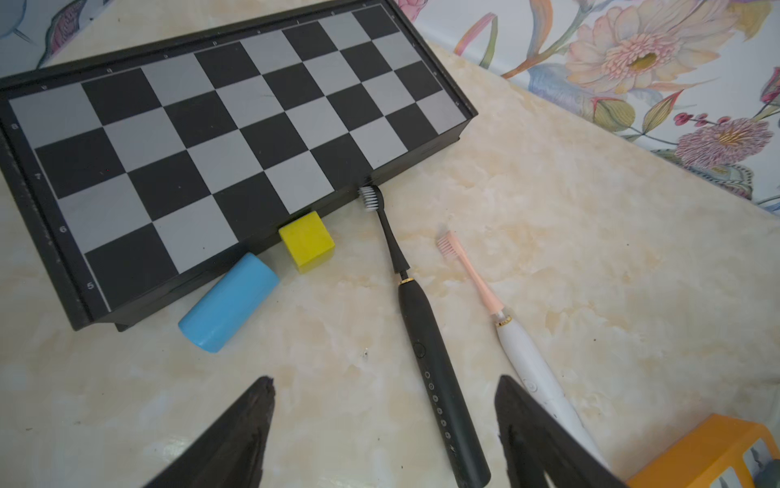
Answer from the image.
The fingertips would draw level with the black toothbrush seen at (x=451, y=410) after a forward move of 56 millimetres.
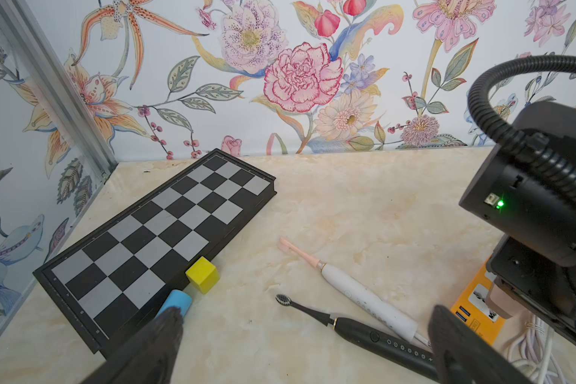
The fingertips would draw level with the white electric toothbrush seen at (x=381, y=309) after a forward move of 154 millimetres.
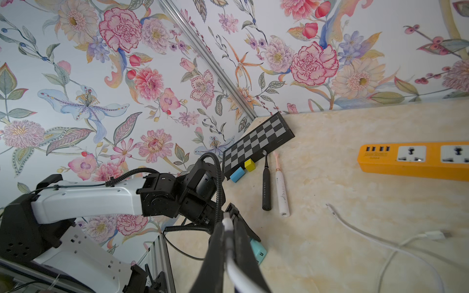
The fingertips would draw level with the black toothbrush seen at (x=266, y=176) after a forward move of 357 millimetres.
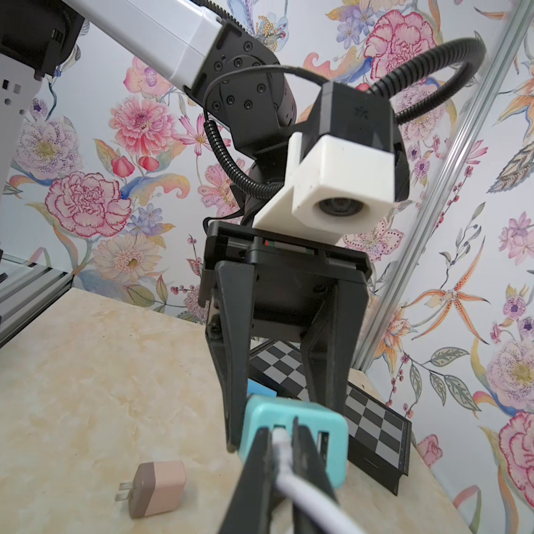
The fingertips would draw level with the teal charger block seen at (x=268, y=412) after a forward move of 22 millimetres.
